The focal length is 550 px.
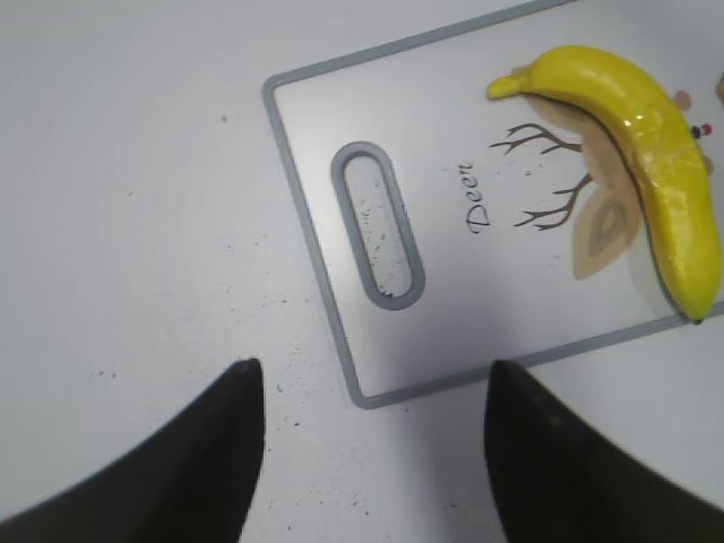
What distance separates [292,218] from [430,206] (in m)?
0.091

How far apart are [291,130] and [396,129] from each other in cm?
6.8

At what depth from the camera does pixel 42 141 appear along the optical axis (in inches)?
14.75

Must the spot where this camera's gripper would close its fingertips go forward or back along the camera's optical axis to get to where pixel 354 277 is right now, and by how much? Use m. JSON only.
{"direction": "forward", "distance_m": 0.242}

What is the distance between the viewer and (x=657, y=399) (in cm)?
35.5

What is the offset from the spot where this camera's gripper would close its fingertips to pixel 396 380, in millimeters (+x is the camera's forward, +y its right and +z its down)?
(240, 18, 49)

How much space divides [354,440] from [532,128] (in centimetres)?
23.2

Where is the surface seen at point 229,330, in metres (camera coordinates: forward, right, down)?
(0.370, -0.091, 0.050)

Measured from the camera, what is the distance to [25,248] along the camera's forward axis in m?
0.376

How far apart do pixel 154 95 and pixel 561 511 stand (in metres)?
0.363

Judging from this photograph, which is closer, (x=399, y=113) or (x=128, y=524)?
(x=128, y=524)

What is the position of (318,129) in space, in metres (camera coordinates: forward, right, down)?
(0.361, -0.030, -0.082)

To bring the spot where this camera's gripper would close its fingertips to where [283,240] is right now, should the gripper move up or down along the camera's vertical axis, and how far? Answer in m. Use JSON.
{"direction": "up", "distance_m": 0.042}

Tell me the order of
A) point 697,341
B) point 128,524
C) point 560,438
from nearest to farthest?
point 128,524 < point 560,438 < point 697,341

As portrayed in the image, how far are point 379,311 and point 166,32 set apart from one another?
23.1 centimetres

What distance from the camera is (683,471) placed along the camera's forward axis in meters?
0.355

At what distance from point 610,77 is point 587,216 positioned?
8.4cm

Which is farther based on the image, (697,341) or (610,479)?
(697,341)

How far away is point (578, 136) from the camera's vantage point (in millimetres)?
350

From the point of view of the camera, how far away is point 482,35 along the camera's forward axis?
0.353m

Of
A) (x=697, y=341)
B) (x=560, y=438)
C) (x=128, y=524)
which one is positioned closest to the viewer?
(x=128, y=524)

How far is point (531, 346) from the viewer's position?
35.5 cm

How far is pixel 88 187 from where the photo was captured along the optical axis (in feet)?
1.225

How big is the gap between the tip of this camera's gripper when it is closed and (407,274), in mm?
242

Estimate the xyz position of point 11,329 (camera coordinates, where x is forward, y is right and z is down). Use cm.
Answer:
(37.8, -23.8, 5.0)

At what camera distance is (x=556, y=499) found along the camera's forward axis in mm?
83

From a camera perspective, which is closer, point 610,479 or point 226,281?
point 610,479
